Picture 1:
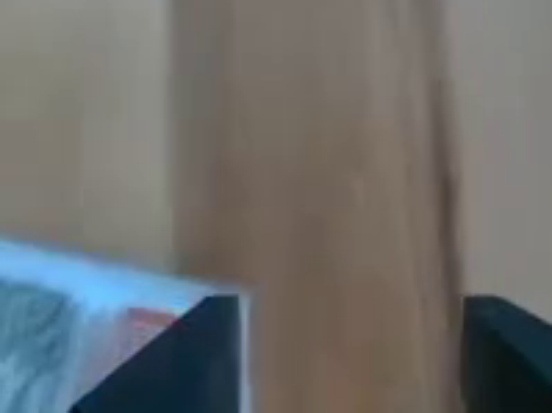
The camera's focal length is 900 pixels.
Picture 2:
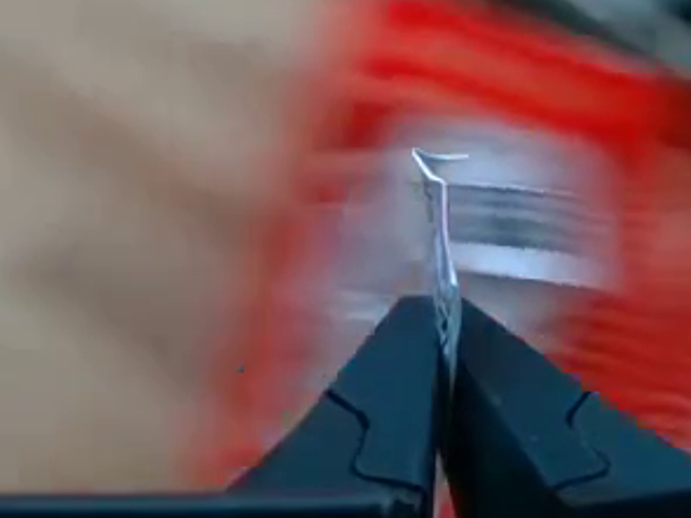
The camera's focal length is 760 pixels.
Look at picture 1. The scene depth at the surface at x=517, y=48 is 14 centimeters.
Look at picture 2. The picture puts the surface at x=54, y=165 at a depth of 24 centimeters.
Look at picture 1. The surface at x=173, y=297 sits 14 centimeters from the camera.
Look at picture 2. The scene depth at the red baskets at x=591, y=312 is 24 centimeters.
